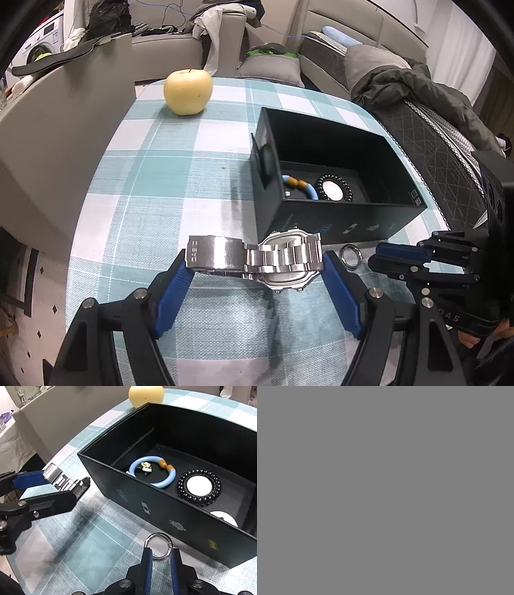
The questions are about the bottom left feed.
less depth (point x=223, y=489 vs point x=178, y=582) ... point x=178, y=582
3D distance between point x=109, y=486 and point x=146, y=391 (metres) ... 0.232
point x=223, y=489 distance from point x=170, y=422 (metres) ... 0.108
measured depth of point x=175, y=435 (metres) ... 0.195
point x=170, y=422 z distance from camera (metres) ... 0.185
